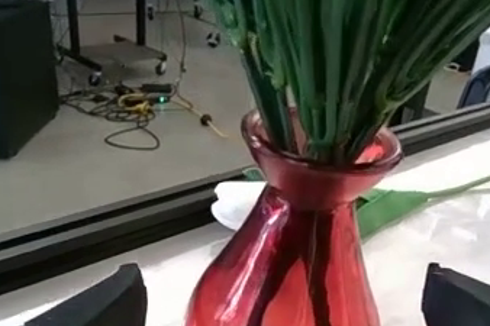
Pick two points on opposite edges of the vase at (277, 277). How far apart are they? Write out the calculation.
Physical size ≈ 5.1 cm
Opposite edges: (207, 268), (370, 290)
Size in pixels = √((370 - 207)² + (290 - 268)²) = 164 px
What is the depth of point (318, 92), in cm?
9.9
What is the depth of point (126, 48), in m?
3.304
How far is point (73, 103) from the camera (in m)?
2.679
